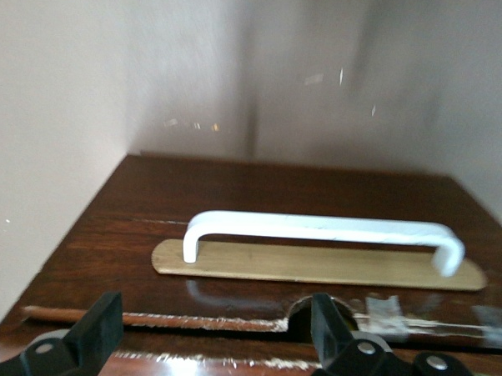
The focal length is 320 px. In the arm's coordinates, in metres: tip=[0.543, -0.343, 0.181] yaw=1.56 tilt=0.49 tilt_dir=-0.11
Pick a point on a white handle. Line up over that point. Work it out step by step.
White handle: pixel (212, 222)
Spot straight below the gripper: (222, 255)
Error right in the picture ~ -0.005 m
Error up in the picture ~ 0.026 m
Picture right, in the arm's axes = (cos(yaw), sin(yaw)) = (cos(1.56), sin(1.56)) = (0.011, 1.000)
Picture up, in the arm's axes = (-sin(yaw), cos(yaw)) = (-1.000, 0.011)
Move = error right * picture right + error up * picture up = -0.005 * (0.011, 1.000) + 0.026 * (-1.000, 0.011) = (-0.026, -0.005) m
New position = tip + move = (0.543, -0.343) + (-0.026, -0.005) = (0.517, -0.348) m
Distance to move = sqrt((-0.026)**2 + (-0.005)**2) = 0.026 m
Lined up already (within 0.02 m)? 0.026 >= 0.02, so no
